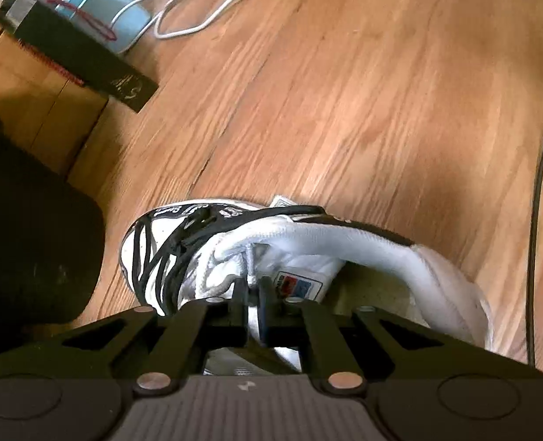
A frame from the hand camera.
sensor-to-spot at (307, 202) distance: 0.248 metres
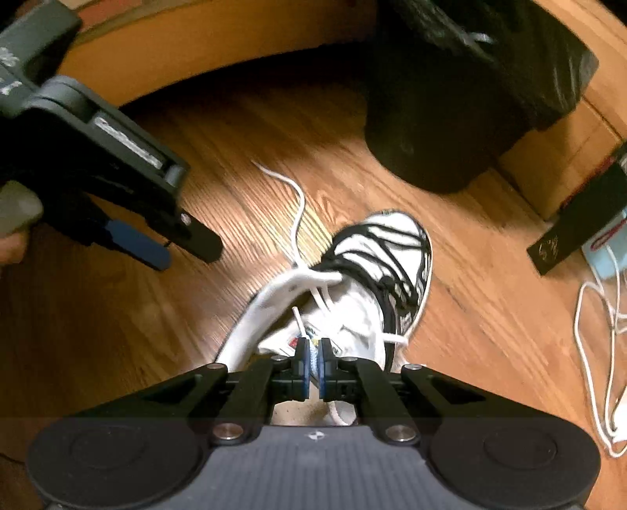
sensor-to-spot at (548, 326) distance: 0.307 metres
